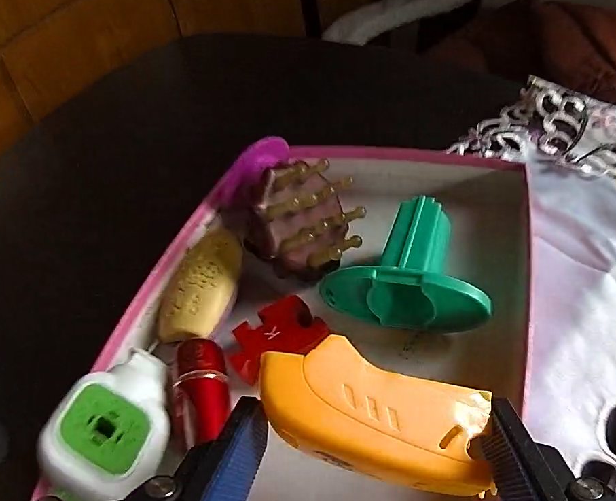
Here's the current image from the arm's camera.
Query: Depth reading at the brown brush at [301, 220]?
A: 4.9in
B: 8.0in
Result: B
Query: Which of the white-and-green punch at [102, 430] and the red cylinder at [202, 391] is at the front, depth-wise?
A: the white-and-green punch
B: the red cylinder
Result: A
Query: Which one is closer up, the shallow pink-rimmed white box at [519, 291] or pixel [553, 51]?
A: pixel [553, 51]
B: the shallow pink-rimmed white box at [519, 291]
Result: B
